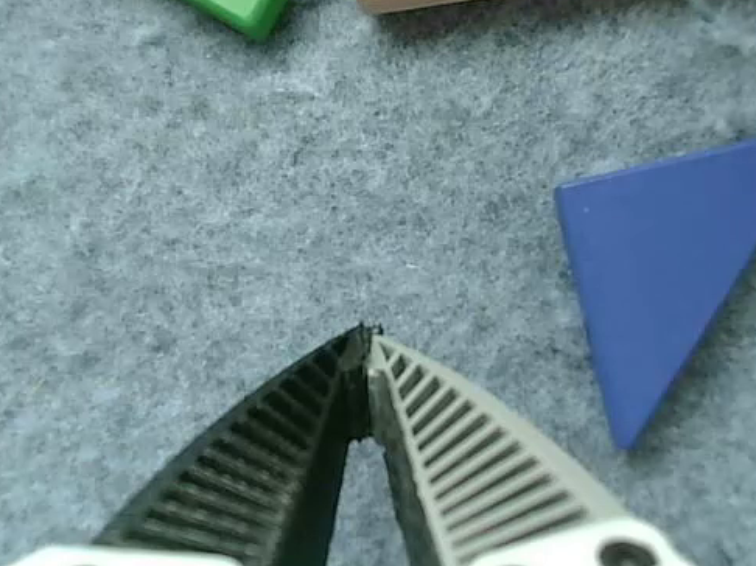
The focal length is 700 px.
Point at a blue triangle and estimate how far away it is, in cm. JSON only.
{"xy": [663, 235], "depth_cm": 11.8}
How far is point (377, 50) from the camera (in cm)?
13.9
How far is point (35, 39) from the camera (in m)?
0.152
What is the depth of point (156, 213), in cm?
14.4
